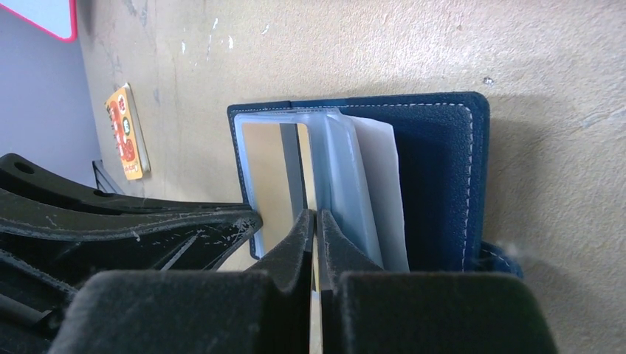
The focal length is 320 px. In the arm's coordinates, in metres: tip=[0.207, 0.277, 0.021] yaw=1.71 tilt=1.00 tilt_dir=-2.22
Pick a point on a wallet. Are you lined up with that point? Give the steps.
Wallet: pixel (440, 121)
Going straight down, the gripper lands at: (334, 208)
Offset right in the picture ≈ 0.055 m
Offset up in the picture ≈ 0.046 m
Picture right, in the arm's axes = (cos(yaw), sin(yaw)) = (cos(1.71), sin(1.71)) = (-0.139, 0.990)
Picture up, in the arm's axes = (-sin(yaw), cos(yaw)) = (-0.990, -0.139)
Move = offset right * picture right + offset up * picture up = 0.055 * (-0.139, 0.990) + 0.046 * (-0.990, -0.139) = (-0.053, 0.048) m
New position = tip + move = (0.207, 0.277) + (-0.053, 0.048) = (0.154, 0.325) m
Distance to move = sqrt((-0.053)^2 + 0.048^2) = 0.072 m
Lined up (within 0.02 m)? 0.072 >= 0.02, so no
